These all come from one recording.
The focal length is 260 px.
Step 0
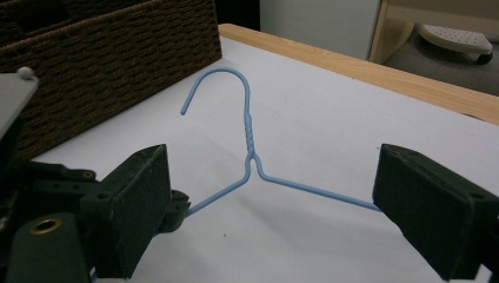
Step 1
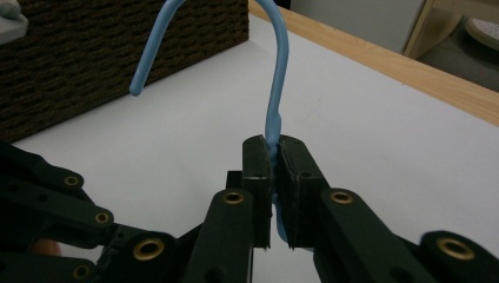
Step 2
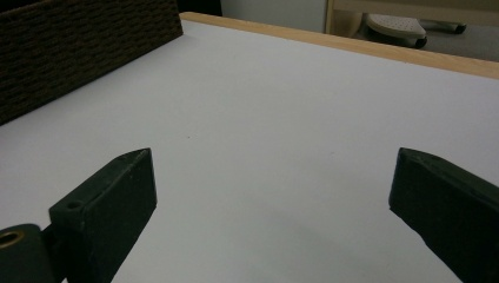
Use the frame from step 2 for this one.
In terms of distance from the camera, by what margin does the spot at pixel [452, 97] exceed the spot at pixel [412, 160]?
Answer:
My estimate is 220 millimetres.
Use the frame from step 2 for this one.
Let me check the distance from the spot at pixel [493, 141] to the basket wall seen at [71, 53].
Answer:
Approximately 547 millimetres.
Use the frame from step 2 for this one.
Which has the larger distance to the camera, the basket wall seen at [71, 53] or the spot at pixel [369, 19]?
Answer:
That's the spot at pixel [369, 19].
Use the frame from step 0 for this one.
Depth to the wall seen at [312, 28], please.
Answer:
Close to 1466 millimetres.
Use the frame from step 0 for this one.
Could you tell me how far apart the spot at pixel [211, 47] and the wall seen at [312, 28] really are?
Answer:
About 1227 millimetres apart.
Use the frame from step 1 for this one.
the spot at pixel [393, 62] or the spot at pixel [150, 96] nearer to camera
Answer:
The spot at pixel [150, 96] sits closer.
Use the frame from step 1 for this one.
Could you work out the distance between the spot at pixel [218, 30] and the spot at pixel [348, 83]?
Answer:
Somewhere around 187 millimetres.
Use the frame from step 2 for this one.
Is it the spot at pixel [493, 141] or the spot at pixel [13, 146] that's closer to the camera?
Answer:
It looks like the spot at pixel [493, 141] is nearer.
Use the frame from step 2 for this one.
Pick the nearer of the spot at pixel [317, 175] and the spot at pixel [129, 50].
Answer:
The spot at pixel [317, 175] is nearer.
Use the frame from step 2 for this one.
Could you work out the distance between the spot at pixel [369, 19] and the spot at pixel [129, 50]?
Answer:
That's roughly 1694 millimetres.
